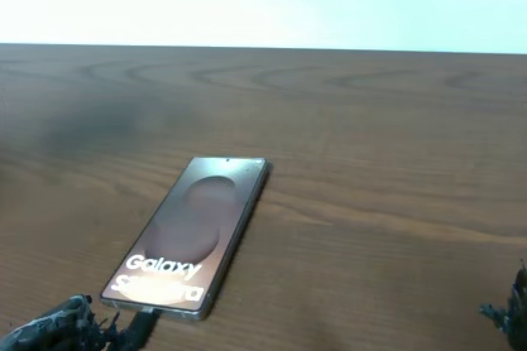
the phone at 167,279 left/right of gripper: Left
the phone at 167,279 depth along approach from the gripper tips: 14.2 cm
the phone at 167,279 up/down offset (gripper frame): Down: 10.5 cm
